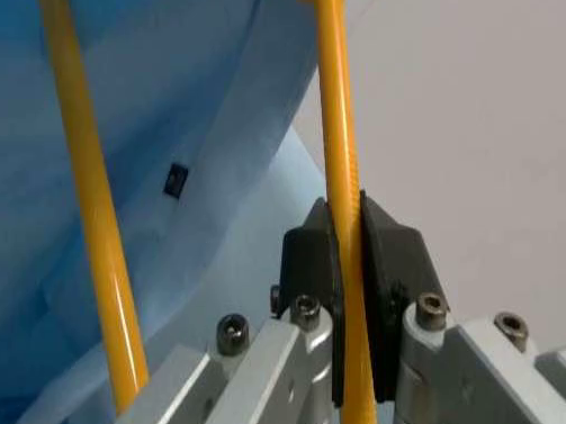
The depth of point column 565, row 241 exceeds that of point column 348, row 229 by 369 millimetres.
From the viewpoint of this photo, point column 451, row 244 is 531 millimetres away.
The segment joining point column 565, row 241 and point column 348, row 229 has a length of 531 millimetres.
Point column 476, row 254 is at a depth of 520 millimetres.
The camera's distance to point column 449, row 19 comes out to 522 millimetres.
